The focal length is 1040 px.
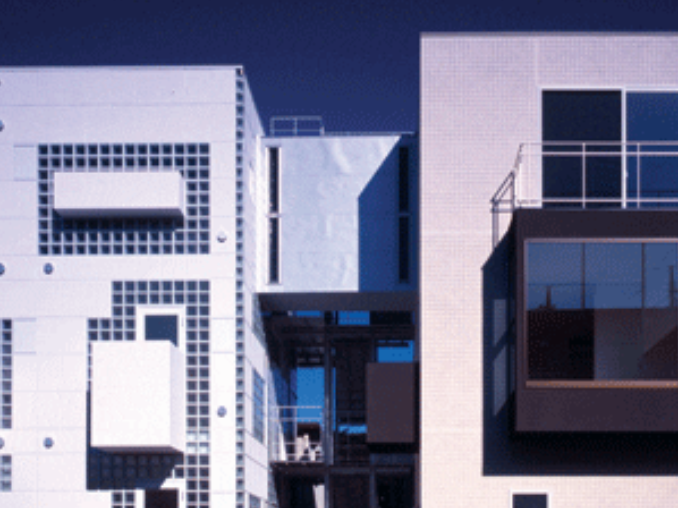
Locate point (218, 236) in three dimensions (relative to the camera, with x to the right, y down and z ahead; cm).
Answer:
(-211, -30, 1879)

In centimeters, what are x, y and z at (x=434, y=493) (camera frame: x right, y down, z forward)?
(155, 388, 1674)

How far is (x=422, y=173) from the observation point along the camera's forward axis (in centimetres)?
1748

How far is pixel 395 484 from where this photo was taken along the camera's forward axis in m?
21.6

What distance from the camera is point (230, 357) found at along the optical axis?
18565 mm

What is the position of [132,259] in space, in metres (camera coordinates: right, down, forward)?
(-3.62, 0.10, 18.91)

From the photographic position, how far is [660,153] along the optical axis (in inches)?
669

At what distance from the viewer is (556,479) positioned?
16464 mm

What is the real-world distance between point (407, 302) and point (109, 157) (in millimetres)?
6022

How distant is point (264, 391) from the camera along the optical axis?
2048 centimetres

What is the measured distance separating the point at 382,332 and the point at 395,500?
3543 mm

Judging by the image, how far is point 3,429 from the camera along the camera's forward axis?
18696 millimetres

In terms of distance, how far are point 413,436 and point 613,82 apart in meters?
6.88

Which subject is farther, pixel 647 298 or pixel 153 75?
pixel 153 75

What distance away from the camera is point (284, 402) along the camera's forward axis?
905 inches

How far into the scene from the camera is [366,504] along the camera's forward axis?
23.3m

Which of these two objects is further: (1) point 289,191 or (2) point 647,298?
(1) point 289,191

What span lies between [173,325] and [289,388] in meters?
5.57

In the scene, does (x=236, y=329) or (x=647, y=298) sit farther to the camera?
(x=236, y=329)

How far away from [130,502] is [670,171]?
35.4 feet

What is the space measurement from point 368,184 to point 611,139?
4800mm
